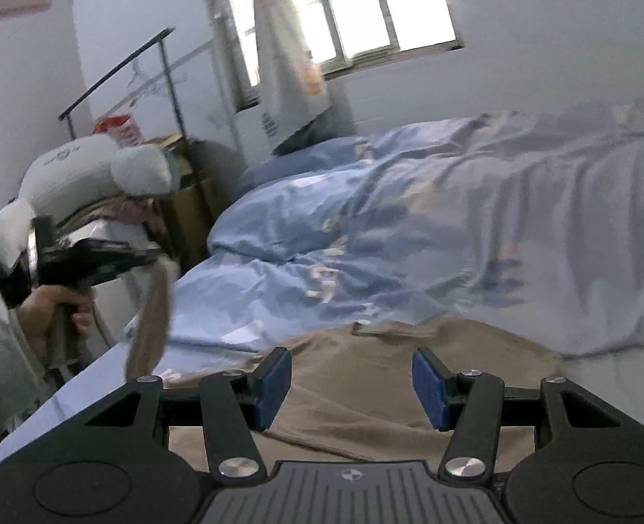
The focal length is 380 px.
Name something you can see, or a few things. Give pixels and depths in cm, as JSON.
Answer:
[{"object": "tan garment", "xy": [377, 379], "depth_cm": 53.0}]

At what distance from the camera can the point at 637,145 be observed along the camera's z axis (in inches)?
23.95

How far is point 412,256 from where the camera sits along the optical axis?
76.8 cm

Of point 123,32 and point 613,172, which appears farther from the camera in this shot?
point 123,32

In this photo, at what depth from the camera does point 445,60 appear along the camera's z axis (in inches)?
41.34

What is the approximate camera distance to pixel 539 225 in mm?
651

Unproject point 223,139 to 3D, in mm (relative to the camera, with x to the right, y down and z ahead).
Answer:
(-432, -529, 1577)

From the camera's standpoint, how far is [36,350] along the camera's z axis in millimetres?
340

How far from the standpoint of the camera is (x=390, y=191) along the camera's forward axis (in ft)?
2.85

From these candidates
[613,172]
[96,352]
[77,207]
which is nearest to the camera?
[613,172]

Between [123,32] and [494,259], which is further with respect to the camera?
[123,32]

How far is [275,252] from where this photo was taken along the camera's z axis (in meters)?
1.02

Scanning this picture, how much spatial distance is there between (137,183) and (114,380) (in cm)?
69.3

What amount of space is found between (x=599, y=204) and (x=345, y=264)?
0.55 metres

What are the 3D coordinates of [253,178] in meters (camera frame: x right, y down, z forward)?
(-0.250, -0.301, 1.370)

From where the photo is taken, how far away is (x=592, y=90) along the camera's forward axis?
851 millimetres

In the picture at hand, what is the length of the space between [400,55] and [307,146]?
0.47 m

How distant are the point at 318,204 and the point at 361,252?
0.21 metres
